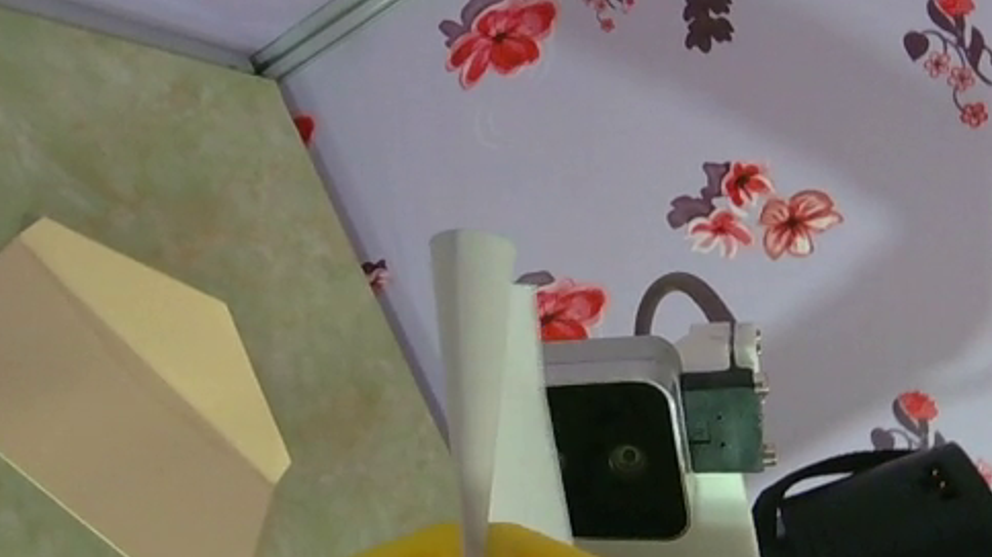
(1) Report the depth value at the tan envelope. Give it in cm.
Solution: Somewhere near 43.2 cm.
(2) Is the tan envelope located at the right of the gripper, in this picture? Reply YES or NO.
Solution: NO
